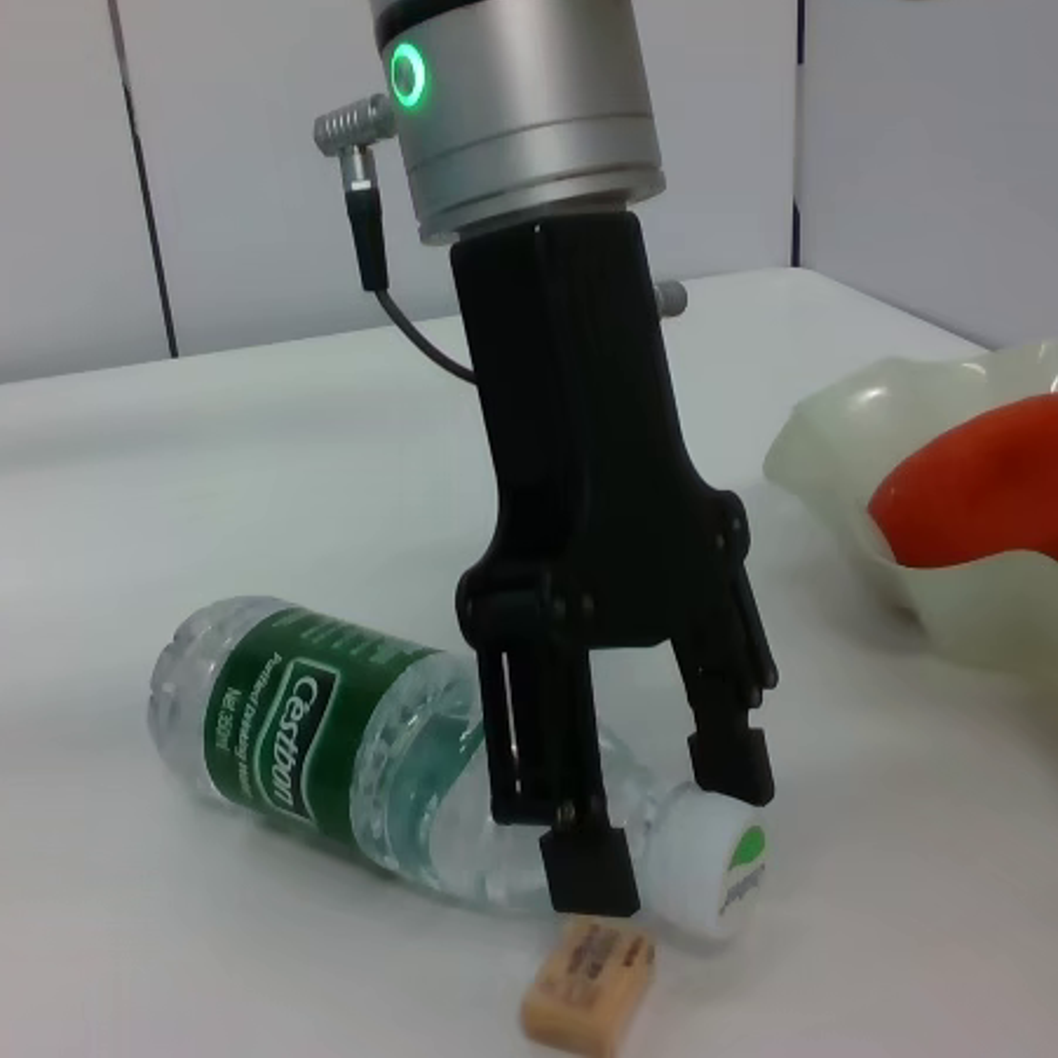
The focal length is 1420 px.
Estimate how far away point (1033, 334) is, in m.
0.722
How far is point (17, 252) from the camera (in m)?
0.826
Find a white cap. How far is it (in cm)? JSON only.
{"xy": [723, 864], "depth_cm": 33.0}
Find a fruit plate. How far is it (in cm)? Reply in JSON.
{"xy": [1023, 618], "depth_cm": 43.1}
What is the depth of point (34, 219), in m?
0.822
